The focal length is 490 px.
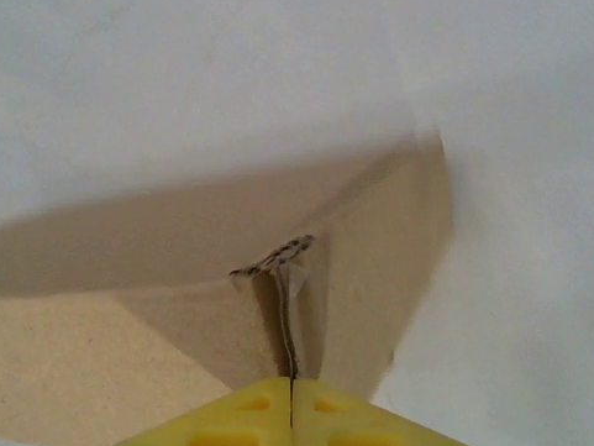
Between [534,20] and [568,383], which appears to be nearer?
[568,383]

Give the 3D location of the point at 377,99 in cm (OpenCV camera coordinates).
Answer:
(4.2, -6.5, 25.8)

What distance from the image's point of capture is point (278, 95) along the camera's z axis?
0.290m

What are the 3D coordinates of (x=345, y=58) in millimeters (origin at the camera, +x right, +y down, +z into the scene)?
(27, -91, 271)

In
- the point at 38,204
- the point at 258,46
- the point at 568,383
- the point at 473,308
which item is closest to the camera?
the point at 568,383

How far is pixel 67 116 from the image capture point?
0.390m

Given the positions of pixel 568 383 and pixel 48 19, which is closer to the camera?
pixel 568 383

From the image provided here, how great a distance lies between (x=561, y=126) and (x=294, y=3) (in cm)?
17.0

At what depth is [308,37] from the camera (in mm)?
286

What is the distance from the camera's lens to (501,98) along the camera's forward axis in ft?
0.744

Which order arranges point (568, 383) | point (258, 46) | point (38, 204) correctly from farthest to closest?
point (38, 204), point (258, 46), point (568, 383)

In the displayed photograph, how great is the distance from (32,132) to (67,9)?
0.365 feet

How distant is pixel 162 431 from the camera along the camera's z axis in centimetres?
7.0

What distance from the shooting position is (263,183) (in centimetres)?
28.3

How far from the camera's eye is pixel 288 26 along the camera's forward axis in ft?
0.967

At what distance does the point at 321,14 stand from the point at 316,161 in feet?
0.292

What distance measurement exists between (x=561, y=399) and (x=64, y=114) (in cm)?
39.0

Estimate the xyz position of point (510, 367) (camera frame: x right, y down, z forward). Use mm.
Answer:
(91, 62, 207)

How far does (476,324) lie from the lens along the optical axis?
0.216 metres

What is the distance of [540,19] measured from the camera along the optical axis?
225 millimetres

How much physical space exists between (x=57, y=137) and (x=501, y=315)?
0.355 m

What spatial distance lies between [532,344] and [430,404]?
0.172 feet

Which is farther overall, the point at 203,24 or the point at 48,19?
the point at 48,19
